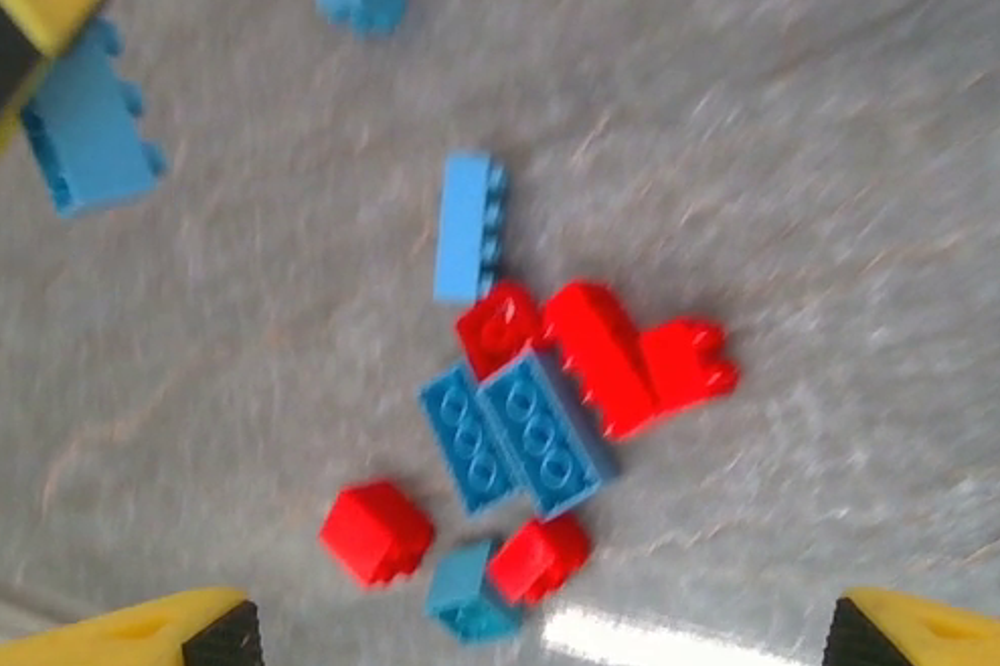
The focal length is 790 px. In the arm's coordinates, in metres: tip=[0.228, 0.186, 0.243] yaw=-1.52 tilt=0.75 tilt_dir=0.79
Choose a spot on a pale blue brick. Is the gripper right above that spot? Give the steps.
Pale blue brick: at (88, 150)
Where the gripper would land: (873, 462)
Gap right in the image: about -0.143 m
Gap up in the image: about 0.085 m
Image right, in the arm's axes = (cos(yaw), sin(yaw)) = (cos(-1.52), sin(-1.52)) = (0.051, -0.999)
Image up, in the arm's axes = (-sin(yaw), cos(yaw)) = (0.999, 0.051)
Move = gap right * image right + gap up * image up = -0.143 * (0.051, -0.999) + 0.085 * (0.999, 0.051) = (0.078, 0.147) m
Goal = tip + move = (0.228, 0.186) + (0.078, 0.147) = (0.306, 0.333) m
Distance to move = sqrt(0.078^2 + 0.147^2) = 0.166 m
Lined up (within 0.02 m)? 0.166 >= 0.02, so no
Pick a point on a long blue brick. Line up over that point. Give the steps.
Long blue brick: at (472, 223)
Where the gripper would land: (873, 462)
Gap right in the image: about -0.154 m
Gap up in the image: about 0.098 m
Image right, in the arm's axes = (cos(yaw), sin(yaw)) = (cos(-1.52), sin(-1.52)) = (0.051, -0.999)
Image up, in the arm's axes = (-sin(yaw), cos(yaw)) = (0.999, 0.051)
Move = gap right * image right + gap up * image up = -0.154 * (0.051, -0.999) + 0.098 * (0.999, 0.051) = (0.090, 0.159) m
Goal = tip + move = (0.228, 0.186) + (0.090, 0.159) = (0.318, 0.345) m
Distance to move = sqrt(0.090^2 + 0.159^2) = 0.183 m
Already lined up (within 0.02 m)? 0.183 >= 0.02, so no
